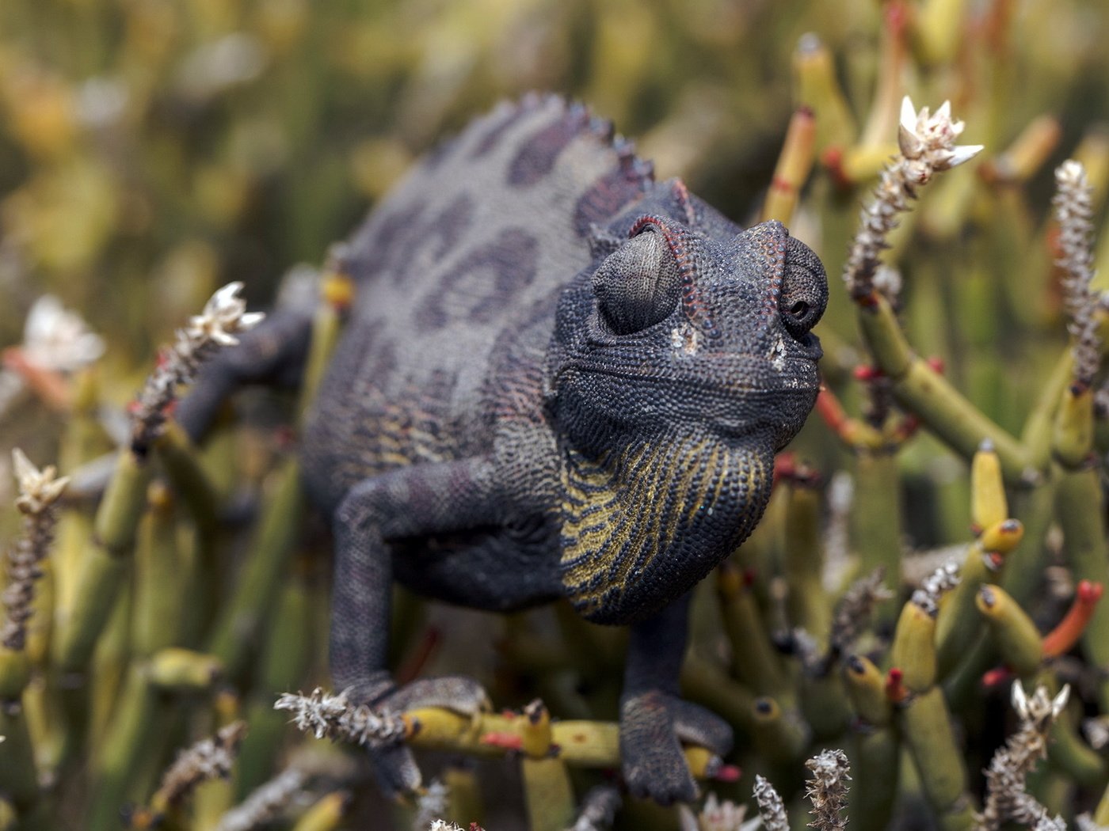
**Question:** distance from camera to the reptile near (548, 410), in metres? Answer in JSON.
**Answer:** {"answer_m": 0.178}

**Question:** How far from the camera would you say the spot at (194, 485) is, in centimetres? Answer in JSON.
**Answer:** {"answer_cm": 21.7}

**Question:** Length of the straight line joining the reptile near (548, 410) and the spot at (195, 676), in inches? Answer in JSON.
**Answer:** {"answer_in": 2.3}

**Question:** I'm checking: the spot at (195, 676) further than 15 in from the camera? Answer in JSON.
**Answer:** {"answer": false}

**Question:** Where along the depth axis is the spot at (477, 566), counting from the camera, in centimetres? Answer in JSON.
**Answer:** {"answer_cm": 19.1}

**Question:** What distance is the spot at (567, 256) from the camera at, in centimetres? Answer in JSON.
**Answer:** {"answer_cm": 19.9}

